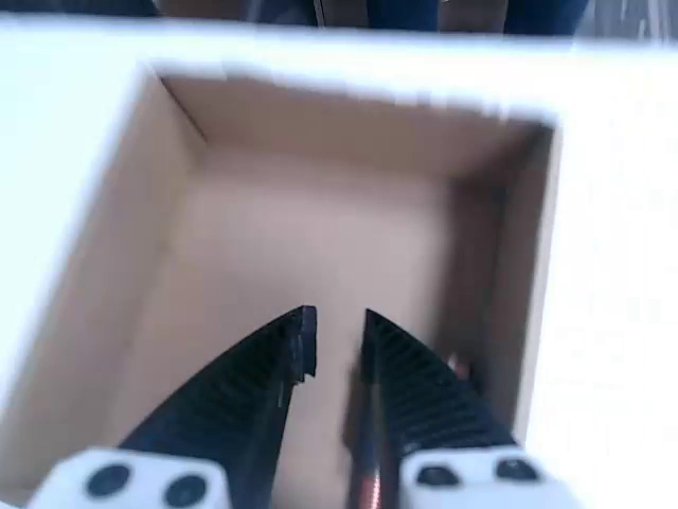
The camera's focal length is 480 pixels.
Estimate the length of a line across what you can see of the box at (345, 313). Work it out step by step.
Physical size: about 15.5 cm
Endpoints: (61, 281), (537, 336)
Size in pixels = sqrt((537 - 61)^2 + (336 - 281)^2) = 479 px
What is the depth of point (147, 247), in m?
0.199
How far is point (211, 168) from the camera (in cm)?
21.9
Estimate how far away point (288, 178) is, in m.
0.211
